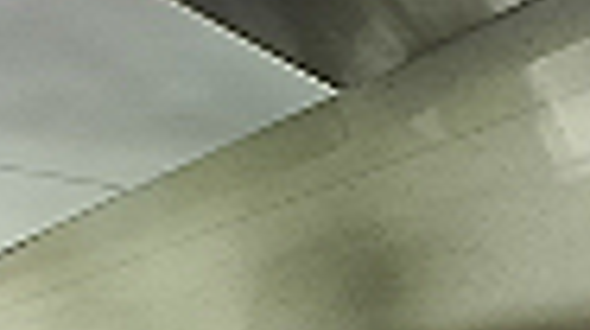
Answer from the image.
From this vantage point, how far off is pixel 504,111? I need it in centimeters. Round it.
78
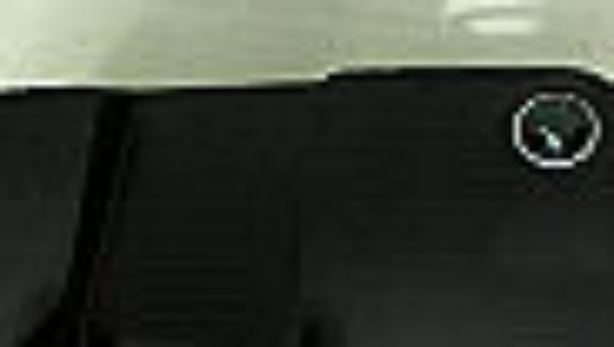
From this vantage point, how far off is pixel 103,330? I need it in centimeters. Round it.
48
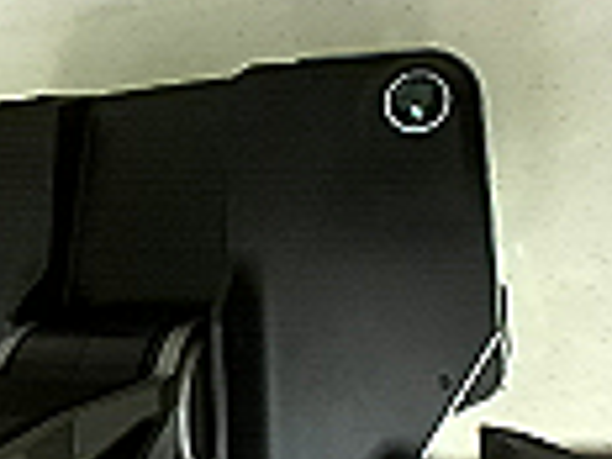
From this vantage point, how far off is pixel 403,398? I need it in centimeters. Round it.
40
